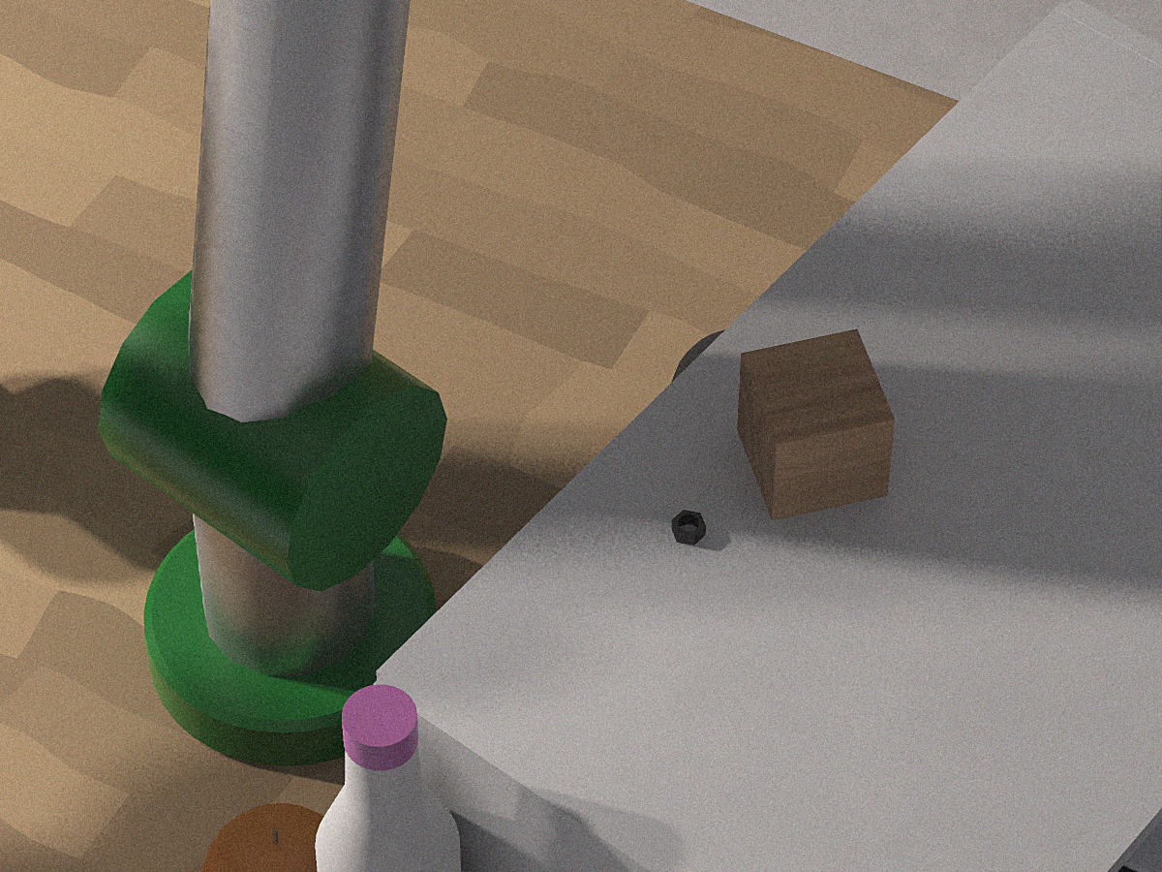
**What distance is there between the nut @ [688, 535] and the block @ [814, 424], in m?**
0.07 metres.

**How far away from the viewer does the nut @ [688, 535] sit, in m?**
1.71 metres.

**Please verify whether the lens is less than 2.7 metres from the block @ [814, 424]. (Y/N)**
Y.

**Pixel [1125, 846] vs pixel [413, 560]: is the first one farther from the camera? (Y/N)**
N.

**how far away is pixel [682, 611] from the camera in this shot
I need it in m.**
1.69 metres.

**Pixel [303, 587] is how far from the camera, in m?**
1.75 metres.

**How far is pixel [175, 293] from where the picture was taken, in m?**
1.76 metres.

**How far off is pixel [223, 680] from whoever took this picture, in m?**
1.86 metres.

